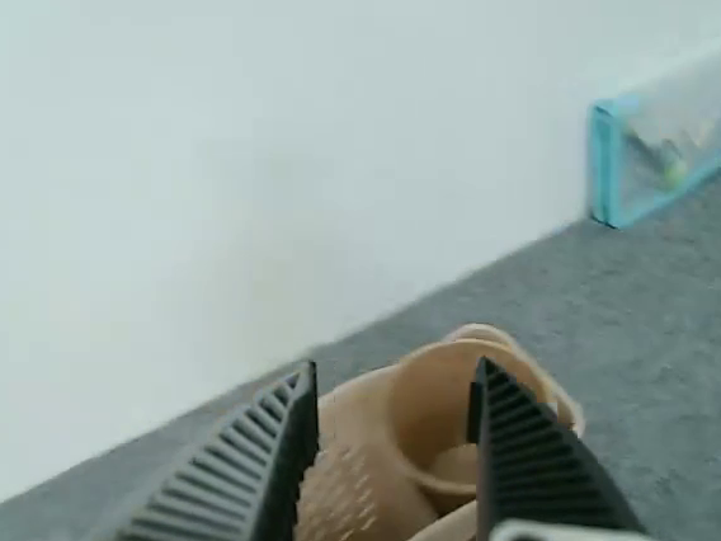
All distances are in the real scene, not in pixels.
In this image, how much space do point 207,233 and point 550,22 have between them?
0.285 meters

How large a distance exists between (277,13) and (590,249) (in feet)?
0.938

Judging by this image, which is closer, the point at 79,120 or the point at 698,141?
the point at 79,120

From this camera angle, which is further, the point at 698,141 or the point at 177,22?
the point at 698,141

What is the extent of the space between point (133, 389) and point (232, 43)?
0.263 metres

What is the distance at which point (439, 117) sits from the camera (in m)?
0.423

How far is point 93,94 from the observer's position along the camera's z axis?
1.058 feet

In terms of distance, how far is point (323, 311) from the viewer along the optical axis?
477 millimetres

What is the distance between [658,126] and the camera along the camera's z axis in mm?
492

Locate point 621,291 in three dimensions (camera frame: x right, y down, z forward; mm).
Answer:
(191, 15, 416)

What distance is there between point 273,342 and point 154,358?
92 mm

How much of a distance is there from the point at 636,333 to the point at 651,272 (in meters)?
0.059

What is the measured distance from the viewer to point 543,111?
18.10 inches

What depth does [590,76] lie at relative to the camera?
46.0cm

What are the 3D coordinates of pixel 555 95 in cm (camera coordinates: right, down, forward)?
(15.4, -13.8, 45.5)

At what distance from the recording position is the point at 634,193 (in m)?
0.496

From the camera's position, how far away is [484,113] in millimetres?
437

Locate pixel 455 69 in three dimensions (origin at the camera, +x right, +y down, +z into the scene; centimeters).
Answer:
(6.6, -14.1, 40.5)

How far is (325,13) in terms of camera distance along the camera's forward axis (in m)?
0.349

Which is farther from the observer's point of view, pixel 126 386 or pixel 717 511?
pixel 126 386

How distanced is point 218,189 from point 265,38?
3.91 inches
